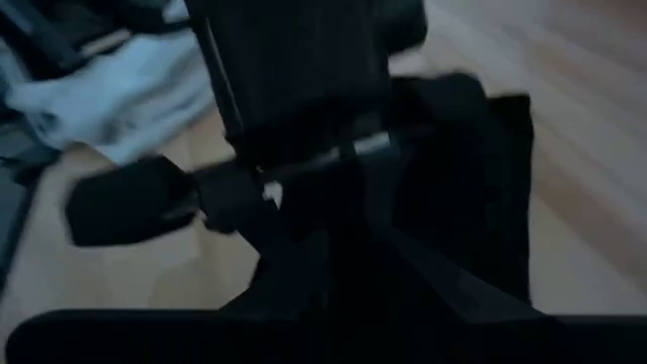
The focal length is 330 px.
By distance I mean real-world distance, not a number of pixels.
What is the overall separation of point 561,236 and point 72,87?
0.55 m

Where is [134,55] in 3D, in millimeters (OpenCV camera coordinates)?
(-220, -151, 381)

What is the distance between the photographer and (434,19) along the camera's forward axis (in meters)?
0.39

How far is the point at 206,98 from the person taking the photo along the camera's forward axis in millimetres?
395

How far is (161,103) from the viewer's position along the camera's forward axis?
1.246 ft

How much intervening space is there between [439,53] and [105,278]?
1.298 feet

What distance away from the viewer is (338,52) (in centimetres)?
10.0

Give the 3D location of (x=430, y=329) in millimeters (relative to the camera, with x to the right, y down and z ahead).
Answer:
(23, 31, 70)

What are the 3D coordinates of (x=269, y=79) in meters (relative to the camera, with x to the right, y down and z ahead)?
(-0.017, -0.033, 0.103)

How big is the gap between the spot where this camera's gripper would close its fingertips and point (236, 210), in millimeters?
54

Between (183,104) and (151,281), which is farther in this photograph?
(183,104)

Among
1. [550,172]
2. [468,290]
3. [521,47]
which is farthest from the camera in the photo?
[521,47]

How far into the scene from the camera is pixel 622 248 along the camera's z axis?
0.20m

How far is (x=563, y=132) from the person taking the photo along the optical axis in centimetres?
25.6

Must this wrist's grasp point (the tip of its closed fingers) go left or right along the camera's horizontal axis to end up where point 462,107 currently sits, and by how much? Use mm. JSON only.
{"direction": "right", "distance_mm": 57}

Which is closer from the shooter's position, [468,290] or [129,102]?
[468,290]

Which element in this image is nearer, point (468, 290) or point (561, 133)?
point (468, 290)

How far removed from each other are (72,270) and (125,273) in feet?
0.21

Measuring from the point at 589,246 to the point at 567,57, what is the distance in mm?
196

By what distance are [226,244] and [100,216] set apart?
15.7 centimetres

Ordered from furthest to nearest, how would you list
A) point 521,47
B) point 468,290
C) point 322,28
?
point 521,47 > point 322,28 > point 468,290

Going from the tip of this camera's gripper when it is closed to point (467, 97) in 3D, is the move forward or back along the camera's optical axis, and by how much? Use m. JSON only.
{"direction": "forward", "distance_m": 0.051}

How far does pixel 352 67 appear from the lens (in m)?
0.10

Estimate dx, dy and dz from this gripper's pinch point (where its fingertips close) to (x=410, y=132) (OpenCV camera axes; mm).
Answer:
(31, -43, 46)

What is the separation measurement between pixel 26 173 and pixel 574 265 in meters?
0.59

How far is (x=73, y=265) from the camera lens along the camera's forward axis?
12.06 inches

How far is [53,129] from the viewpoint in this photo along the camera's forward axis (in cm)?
43.7
